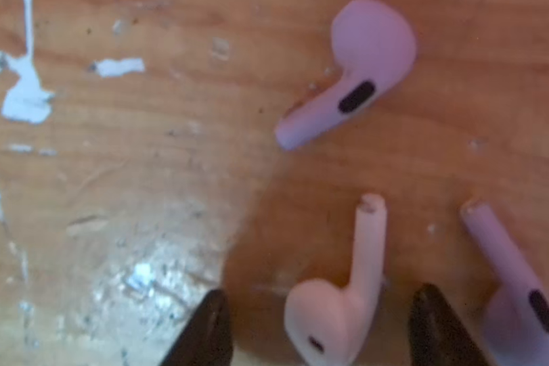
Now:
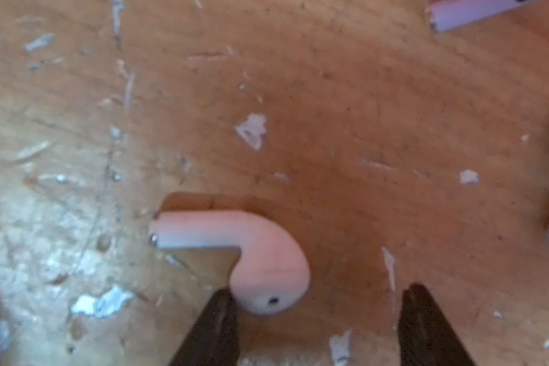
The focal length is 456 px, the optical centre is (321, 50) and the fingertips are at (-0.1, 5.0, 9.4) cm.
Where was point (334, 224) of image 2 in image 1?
[244, 351]
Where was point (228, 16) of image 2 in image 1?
[91, 181]
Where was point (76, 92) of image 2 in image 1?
out of view
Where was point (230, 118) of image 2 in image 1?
[119, 272]
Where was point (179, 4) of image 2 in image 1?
[47, 181]
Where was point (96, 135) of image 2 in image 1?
[10, 311]
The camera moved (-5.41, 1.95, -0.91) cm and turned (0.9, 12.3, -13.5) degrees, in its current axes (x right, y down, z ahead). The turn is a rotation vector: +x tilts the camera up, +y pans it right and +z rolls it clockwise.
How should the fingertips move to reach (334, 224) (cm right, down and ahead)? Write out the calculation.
Same point in image 1: (244, 351)
Lens distortion: small
With the camera's turn undone = (244, 351) rotated by (-0.9, -12.3, 13.5) degrees = (59, 345)
Shift in x = 59 − 334 = -275 px
Pixels from centre = 59 − 321 = -262 px
Depth = (focal length × move right − pixels from centre × move ahead) ÷ shift = (456 × (-5.41) − (-262) × (-0.91)) ÷ (-275) = (-2466.96 − 238.42) ÷ (-275) = -2705.38 ÷ (-275) = 9.8 cm
Right of the camera ≈ 0.3 cm
Down from the camera ≈ 3.5 cm
Offset = (right, down, depth) − fingertips = (0.3, 3.5, 9.8) − (-0.1, 5.0, 9.4) = (0.4, -1.5, 0.4) cm
Would closing now pinch that exact spot? maybe
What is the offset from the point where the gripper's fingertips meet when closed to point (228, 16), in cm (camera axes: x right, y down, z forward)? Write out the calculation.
Same point in image 1: (91, 181)
Lens distortion: small
With the camera's turn undone = (91, 181) rotated by (-0.9, -12.3, 13.5) degrees = (-81, 131)
Shift in x = -81 − 228 = -309 px
Pixels from centre = -81 − 321 = -402 px
Depth = (focal length × move right − pixels from centre × move ahead) ÷ shift = (456 × (-5.41) − (-402) × (-0.91)) ÷ (-309) = (-2466.96 − 365.82) ÷ (-309) = -2832.78 ÷ (-309) = 9.2 cm
Right of the camera = (x − centre x) × depth ÷ focal length = (228 − 321) × 9.2 ÷ 456 = -1.9 cm
Down from the camera = (y − centre y) × depth ÷ focal length = (16 − 50) × 9.2 ÷ 456 = -0.7 cm
Offset = (right, down, depth) − fingertips = (-1.9, -0.7, 9.2) − (-0.1, 5.0, 9.4) = (-1.8, -5.7, -0.2) cm
Would closing now pinch that exact spot? no
